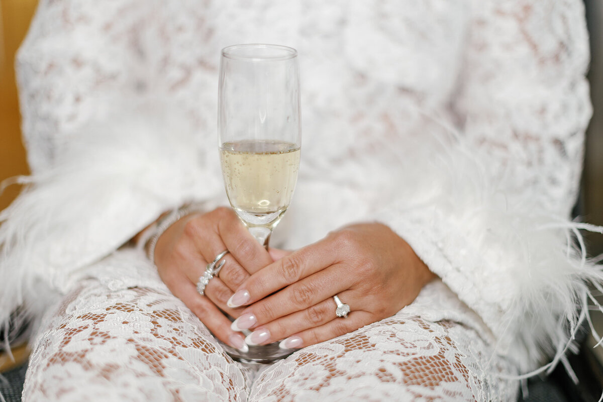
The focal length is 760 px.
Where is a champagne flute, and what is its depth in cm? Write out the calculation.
Pixel: (259, 145)
Edges: (259, 44), (261, 362)
Span in the image = √((261 − 259)² + (362 − 44)²) = 318 px
Physical span ≈ 21.0 cm
Distance from the camera = focal length × physical span ÷ span in the image = 760 × 21.0 ÷ 318 = 50.2 cm
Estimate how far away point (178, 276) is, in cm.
57.4
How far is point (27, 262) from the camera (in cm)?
61.6
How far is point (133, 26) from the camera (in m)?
0.731
